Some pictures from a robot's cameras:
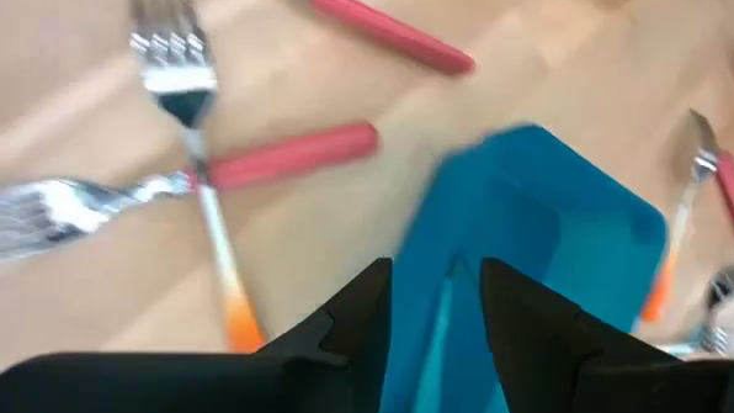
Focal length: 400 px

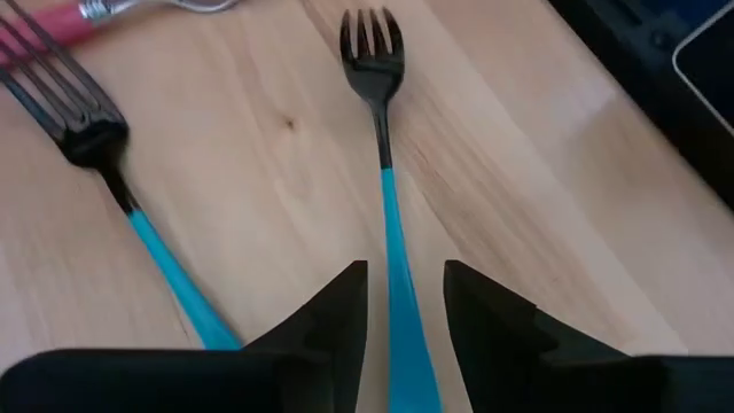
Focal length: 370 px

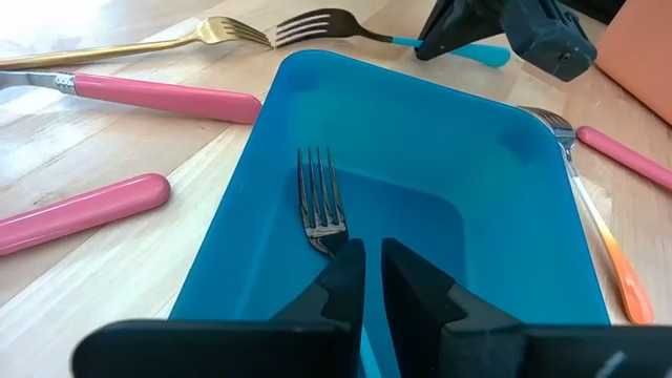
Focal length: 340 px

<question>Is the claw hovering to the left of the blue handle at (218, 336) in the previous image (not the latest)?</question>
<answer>no</answer>
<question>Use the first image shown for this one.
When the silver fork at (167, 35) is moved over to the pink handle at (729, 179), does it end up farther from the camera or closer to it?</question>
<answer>farther</answer>
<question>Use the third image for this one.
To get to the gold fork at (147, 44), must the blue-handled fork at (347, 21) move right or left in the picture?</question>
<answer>left</answer>
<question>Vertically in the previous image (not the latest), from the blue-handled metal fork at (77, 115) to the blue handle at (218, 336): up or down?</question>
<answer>down</answer>
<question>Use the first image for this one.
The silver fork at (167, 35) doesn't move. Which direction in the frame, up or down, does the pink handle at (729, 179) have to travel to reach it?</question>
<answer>up</answer>
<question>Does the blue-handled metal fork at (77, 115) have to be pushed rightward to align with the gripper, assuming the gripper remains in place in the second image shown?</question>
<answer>yes</answer>
